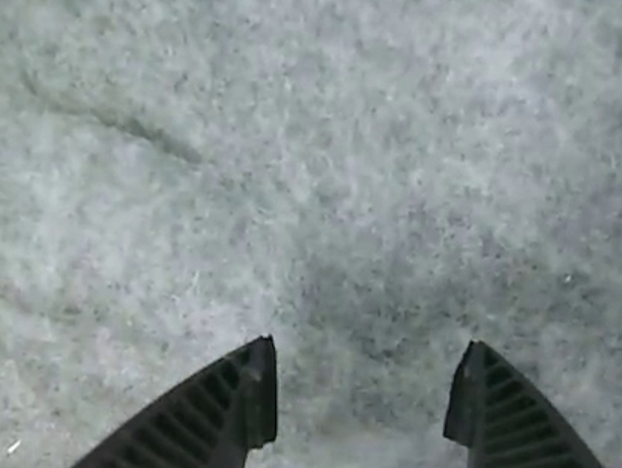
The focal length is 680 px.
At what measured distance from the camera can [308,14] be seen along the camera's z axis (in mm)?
134

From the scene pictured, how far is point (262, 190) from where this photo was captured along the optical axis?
135 millimetres

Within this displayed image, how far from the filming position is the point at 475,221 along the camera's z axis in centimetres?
13.5

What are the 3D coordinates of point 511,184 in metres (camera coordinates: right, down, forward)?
(0.040, -0.010, 0.135)

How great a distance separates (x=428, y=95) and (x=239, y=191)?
42 mm

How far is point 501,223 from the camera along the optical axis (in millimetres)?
136

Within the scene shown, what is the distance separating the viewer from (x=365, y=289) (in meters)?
0.136

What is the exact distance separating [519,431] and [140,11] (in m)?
0.102

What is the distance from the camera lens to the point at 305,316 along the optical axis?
136mm

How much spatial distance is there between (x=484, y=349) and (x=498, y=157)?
0.039 meters

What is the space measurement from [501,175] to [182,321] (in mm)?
69

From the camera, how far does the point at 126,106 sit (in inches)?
5.31

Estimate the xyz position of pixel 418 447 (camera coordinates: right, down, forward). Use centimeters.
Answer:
(2.2, 4.3, 13.7)

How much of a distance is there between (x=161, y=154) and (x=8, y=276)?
0.129 ft

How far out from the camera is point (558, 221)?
0.135m

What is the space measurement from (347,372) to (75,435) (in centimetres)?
5.6

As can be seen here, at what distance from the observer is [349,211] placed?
13.5 cm

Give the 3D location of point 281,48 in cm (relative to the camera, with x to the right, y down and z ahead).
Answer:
(-0.6, -3.6, 13.4)
